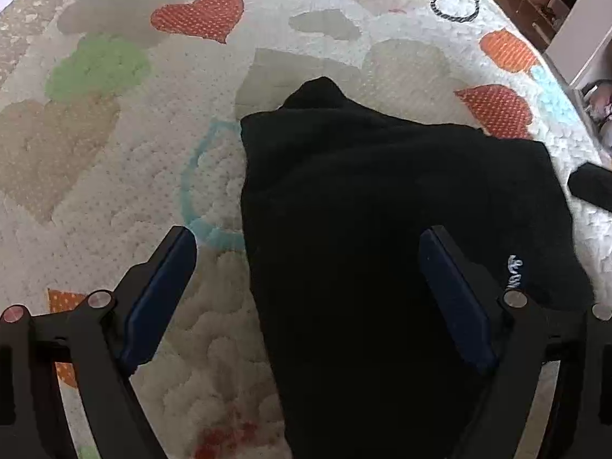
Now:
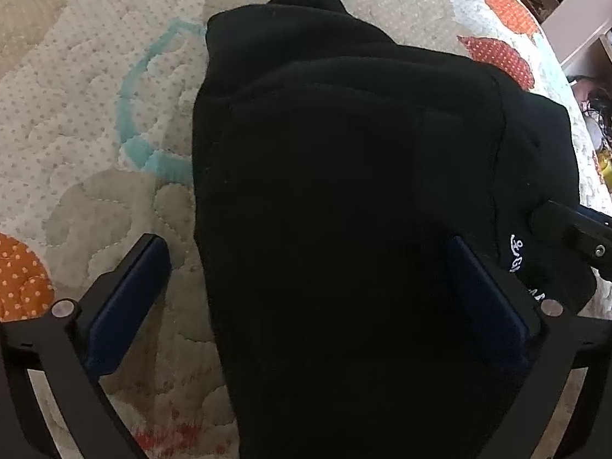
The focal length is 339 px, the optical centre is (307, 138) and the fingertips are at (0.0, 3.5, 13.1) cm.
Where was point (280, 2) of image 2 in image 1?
[296, 104]
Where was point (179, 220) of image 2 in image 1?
[237, 278]
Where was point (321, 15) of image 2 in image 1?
[328, 117]
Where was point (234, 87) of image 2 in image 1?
[270, 183]
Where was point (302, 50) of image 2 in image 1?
[318, 144]
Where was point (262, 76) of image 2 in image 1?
[290, 171]
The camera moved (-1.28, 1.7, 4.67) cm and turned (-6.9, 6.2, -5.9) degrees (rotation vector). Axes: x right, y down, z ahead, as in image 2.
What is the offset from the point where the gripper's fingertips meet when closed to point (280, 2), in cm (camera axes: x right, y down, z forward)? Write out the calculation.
Same point in image 1: (296, 104)
Lens distortion: too large to triangulate
Depth ~ 15.5 cm
Right of the camera ~ -1.3 cm
Down from the camera ~ -6.6 cm
Offset = (right, down, depth) - fingertips = (-1.3, -6.6, 15.5) - (0.0, 3.5, 13.1) = (-1.3, -10.1, 2.4) cm
Between the fingers? no
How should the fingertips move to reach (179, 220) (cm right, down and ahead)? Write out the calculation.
Same point in image 1: (237, 278)
Lens distortion: small
With the camera's turn undone = (237, 278) rotated by (6.9, -6.2, 5.9) degrees = (189, 226)
Shift in x = 189 - 179 = 10 px
Pixels from centre = 189 - 307 = -118 px
Depth = (focal length * move right - pixels from centre * move ahead) / shift = (339 * (-1.28) - (-118) * 4.67) / 10 = (-433.92 - (-551.06)) / 10 = 117.14 / 10 = 11.7 cm
Right of the camera ~ -4.8 cm
Down from the camera ~ 3.0 cm
Offset = (right, down, depth) - fingertips = (-4.8, 3.0, 11.7) - (0.0, 3.5, 13.1) = (-4.8, -0.5, -1.4) cm
Between the fingers? maybe
